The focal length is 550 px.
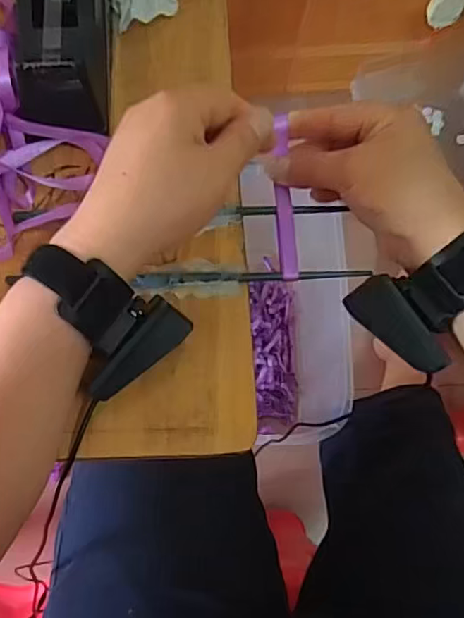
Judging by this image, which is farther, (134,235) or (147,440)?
(147,440)

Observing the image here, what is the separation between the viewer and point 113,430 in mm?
327

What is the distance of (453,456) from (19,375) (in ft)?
1.940

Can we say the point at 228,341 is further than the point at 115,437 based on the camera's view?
Yes

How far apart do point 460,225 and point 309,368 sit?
2.490 ft

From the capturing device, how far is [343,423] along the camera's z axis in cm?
83.7

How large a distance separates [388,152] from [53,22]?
22.0cm

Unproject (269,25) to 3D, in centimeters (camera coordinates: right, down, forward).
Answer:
(6.1, -52.4, 113.1)

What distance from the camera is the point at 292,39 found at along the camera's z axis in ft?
3.991

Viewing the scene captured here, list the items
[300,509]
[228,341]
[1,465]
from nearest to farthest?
[1,465] → [228,341] → [300,509]

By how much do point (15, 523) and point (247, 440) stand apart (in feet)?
0.477

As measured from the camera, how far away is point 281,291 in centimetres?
114.0

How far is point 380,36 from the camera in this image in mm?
1231

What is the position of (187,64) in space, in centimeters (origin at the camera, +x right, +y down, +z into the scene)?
(-3.7, -18.0, 43.9)

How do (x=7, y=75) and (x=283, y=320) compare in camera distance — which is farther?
(x=283, y=320)

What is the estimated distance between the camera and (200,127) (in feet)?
1.006

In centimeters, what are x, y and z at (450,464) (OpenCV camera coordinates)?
(26.0, 19.2, 68.0)

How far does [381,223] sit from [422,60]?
1.052 m

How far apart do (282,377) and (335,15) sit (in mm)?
714

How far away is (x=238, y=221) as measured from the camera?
38.7 centimetres

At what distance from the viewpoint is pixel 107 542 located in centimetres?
43.2

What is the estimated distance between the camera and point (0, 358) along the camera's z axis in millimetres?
261

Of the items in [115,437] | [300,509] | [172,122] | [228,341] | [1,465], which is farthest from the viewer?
[300,509]
